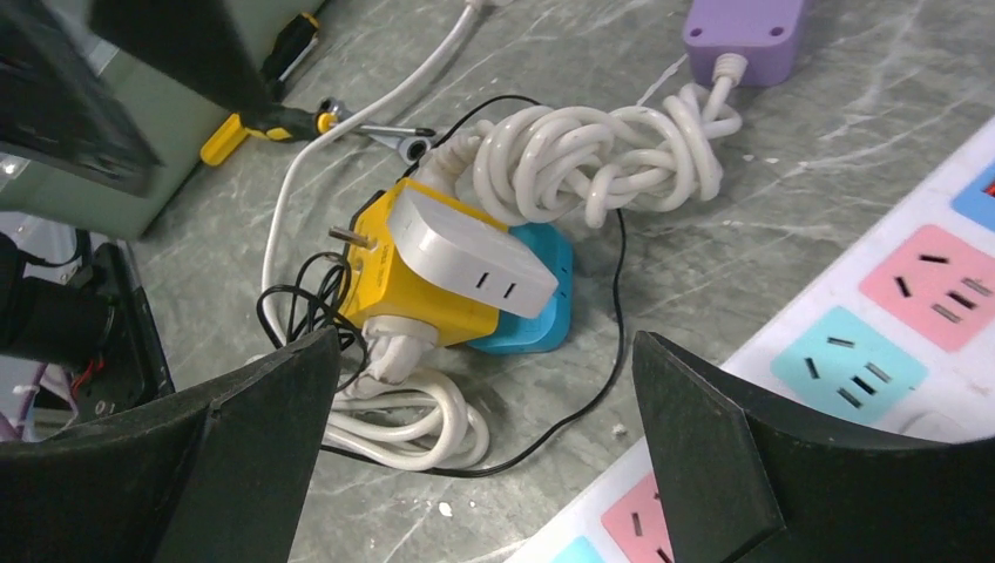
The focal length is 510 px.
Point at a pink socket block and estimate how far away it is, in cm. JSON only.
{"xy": [931, 284], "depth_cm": 17.1}
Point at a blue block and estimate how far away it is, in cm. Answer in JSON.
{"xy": [523, 334], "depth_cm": 24.1}
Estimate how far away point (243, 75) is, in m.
0.22
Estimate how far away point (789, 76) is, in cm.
25.1
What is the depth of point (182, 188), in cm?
47.4
